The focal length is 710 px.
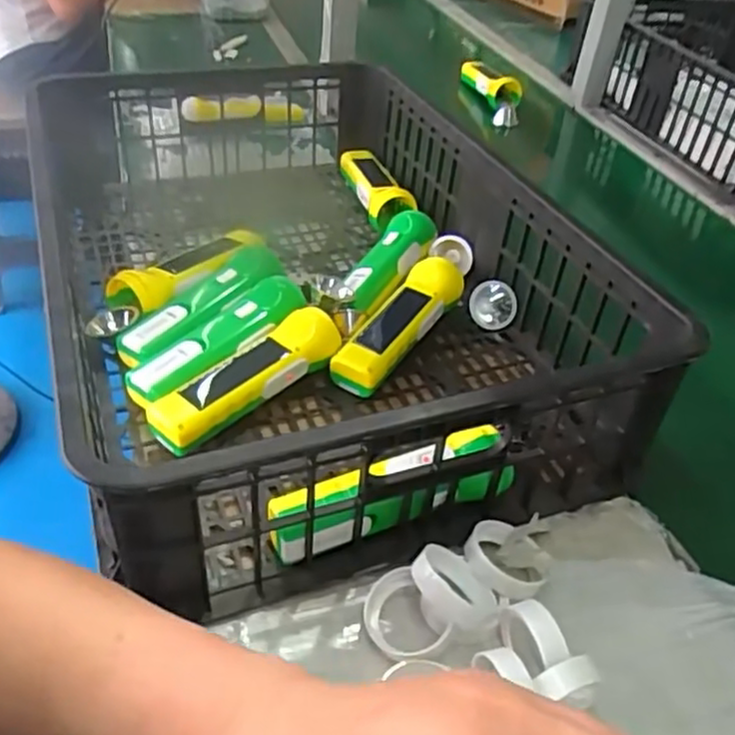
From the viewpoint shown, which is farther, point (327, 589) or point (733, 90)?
point (733, 90)

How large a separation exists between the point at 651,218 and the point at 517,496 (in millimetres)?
791

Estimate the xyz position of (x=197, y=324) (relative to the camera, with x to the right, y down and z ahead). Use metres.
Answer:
(-0.139, -0.035, 0.580)

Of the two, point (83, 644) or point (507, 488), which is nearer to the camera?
point (83, 644)

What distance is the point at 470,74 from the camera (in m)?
1.260

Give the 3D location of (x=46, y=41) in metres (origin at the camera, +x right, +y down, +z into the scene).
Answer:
(-0.703, -0.713, 1.559)

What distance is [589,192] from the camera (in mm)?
1313

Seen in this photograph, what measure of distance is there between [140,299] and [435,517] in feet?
1.027

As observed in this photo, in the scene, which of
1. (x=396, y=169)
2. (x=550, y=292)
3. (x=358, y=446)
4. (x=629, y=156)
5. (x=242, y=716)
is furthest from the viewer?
(x=629, y=156)

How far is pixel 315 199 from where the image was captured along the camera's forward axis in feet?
2.856

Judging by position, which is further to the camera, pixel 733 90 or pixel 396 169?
pixel 733 90

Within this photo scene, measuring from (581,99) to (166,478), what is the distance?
1122mm

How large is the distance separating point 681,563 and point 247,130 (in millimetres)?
764

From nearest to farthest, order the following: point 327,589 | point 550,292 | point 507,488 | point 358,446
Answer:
point 358,446, point 327,589, point 507,488, point 550,292

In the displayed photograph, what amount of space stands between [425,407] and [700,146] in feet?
2.810

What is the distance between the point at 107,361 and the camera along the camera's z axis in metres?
0.591

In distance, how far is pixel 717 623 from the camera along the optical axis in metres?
0.445

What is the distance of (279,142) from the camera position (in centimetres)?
97.9

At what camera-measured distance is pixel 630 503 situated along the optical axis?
20.39 inches

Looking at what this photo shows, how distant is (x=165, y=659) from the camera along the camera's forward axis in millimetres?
255

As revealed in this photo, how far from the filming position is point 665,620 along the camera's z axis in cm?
44.4

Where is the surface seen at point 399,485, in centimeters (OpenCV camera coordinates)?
(1.9, 7.0, 42.2)

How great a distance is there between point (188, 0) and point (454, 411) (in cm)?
146.8
